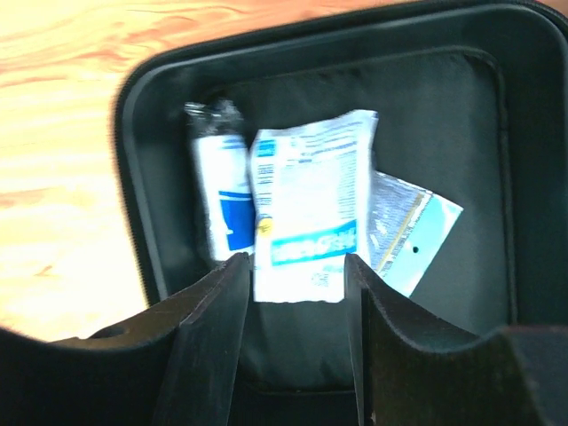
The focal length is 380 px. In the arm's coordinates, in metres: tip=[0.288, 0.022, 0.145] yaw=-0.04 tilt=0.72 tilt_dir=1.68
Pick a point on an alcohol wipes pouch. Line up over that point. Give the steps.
Alcohol wipes pouch: pixel (310, 160)
Spot straight below the gripper: (318, 223)
Gap right in the image ≈ -0.006 m
Gap up in the image ≈ 0.037 m
Image right, in the arm's axes = (cos(yaw), sin(yaw)) = (cos(-0.04), sin(-0.04)) = (0.999, -0.040)
Image up, in the arm's axes = (-sin(yaw), cos(yaw)) = (0.040, 0.999)
Move = gap right * image right + gap up * image up = -0.006 * (0.999, -0.040) + 0.037 * (0.040, 0.999) = (-0.005, 0.037) m
New position = tip + move = (0.288, 0.022) + (-0.005, 0.037) = (0.283, 0.059) m
Length of the move = sqrt((-0.005)^2 + 0.037^2) = 0.037 m
Lined up already (within 0.02 m)? 0.037 >= 0.02, so no
